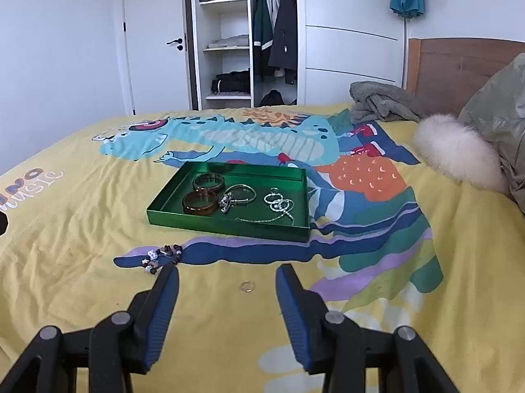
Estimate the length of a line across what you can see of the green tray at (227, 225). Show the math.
Physical size ≈ 31.4 cm
Edges: (158, 193), (308, 205)
Size in the image = √((308 - 158)² + (205 - 193)²) = 150 px
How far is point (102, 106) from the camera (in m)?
2.252
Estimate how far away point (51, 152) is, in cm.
94.2
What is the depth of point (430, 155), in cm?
42.2
